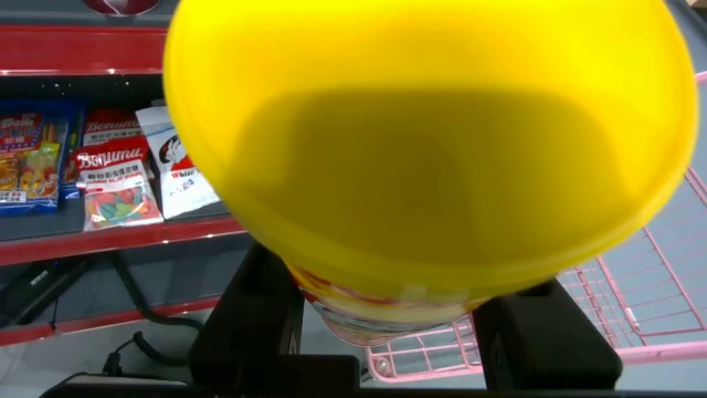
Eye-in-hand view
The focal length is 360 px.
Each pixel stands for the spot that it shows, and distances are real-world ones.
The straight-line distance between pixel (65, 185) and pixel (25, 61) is 16.7 in.
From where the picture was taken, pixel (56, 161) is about 25.9 in away.
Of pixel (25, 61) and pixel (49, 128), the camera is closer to pixel (25, 61).
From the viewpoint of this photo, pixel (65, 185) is 25.8 in away.
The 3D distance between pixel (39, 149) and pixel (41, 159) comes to 0.9 in.
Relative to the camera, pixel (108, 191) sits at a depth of 25.8 in.
